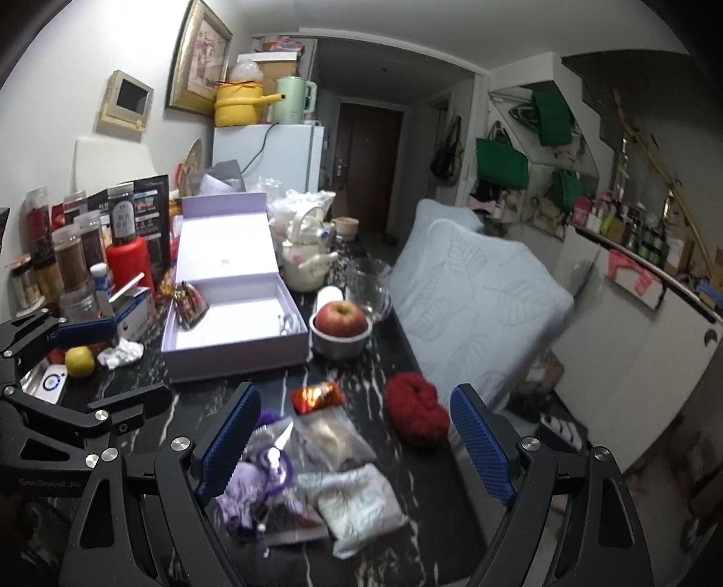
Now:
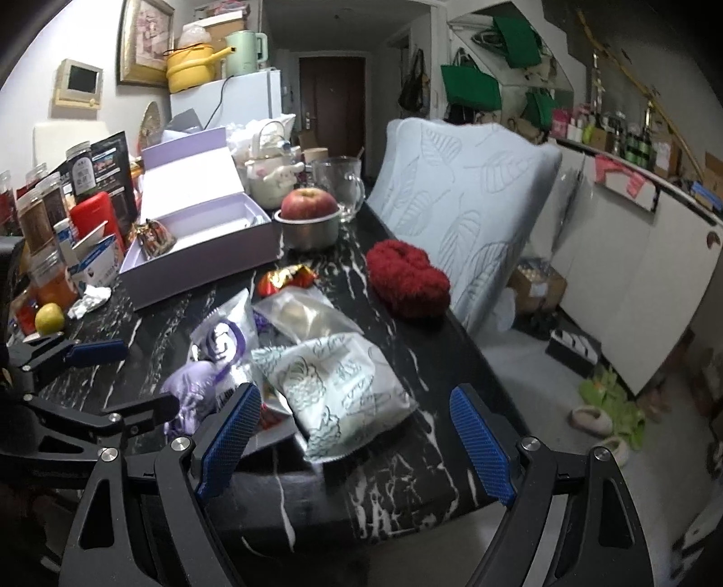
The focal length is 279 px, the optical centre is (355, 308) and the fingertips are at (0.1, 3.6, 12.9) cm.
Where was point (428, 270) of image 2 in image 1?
[435, 410]
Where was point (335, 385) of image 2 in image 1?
[356, 507]
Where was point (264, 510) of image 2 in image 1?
[294, 577]
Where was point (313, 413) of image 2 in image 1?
[340, 524]
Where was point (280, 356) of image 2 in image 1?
[320, 484]
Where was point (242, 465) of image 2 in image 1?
[279, 548]
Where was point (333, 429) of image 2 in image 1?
[354, 538]
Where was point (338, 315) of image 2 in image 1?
[359, 442]
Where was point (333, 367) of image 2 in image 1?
[356, 493]
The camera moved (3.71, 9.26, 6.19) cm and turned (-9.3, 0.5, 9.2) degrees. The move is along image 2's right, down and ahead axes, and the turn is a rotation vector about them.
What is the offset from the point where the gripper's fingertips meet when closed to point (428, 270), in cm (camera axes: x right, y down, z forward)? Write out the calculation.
Same point in image 1: (435, 410)
Lens distortion: too large to triangulate
Depth: about 26.5 cm
Right of the camera: about 7.1 cm
Down from the camera: about -3.7 cm
Offset = (right, down, depth) - fingertips = (7.1, -3.7, 26.5) - (0.1, 3.6, 12.9) = (7.0, -7.3, 13.6) cm
Is that point where the fingertips would close? no
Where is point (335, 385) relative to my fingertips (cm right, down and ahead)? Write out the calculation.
Same point in image 1: (356, 507)
Lens distortion: too large to triangulate
Depth: about 16.3 cm
Right of the camera: about -1.2 cm
Down from the camera: about 4.7 cm
Offset = (right, down, depth) - fingertips = (-1.2, 4.7, 16.3) - (0.1, 3.6, 12.9) = (-1.3, 1.1, 3.4) cm
Is that point where the fingertips would close? no
